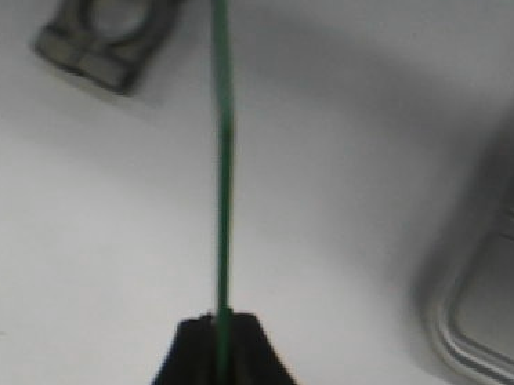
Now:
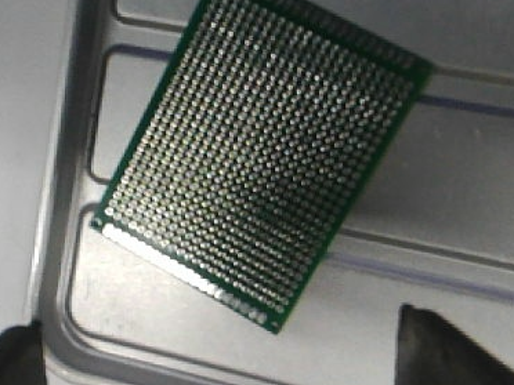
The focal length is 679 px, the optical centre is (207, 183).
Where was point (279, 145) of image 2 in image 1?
out of view
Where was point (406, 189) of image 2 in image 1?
out of view
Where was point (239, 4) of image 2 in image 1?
out of view
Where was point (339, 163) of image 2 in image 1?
out of view
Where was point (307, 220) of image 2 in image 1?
out of view
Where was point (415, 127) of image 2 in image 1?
out of view
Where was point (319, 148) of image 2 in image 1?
out of view
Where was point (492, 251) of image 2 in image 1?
out of view
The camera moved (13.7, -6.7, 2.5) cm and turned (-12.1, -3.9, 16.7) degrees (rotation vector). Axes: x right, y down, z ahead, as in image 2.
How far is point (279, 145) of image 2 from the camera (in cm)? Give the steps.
In image 1: out of view, so can't triangulate
Depth ≈ 17.7 cm
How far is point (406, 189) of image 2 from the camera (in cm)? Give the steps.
In image 1: out of view, so can't triangulate
Depth ≈ 17.2 cm
